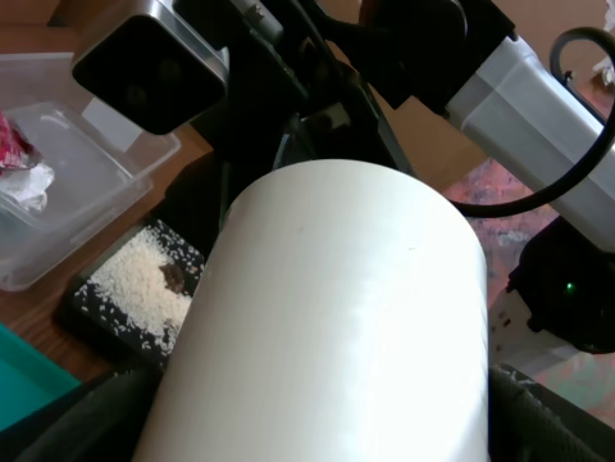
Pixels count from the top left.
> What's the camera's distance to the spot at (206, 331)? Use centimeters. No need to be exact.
about 8 cm
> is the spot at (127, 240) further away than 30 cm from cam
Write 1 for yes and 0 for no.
1
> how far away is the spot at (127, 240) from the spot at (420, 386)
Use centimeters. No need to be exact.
about 55 cm
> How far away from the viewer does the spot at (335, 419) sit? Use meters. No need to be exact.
about 0.07 m
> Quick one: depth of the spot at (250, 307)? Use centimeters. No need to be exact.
about 8 cm
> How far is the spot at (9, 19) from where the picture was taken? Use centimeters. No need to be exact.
about 70 cm
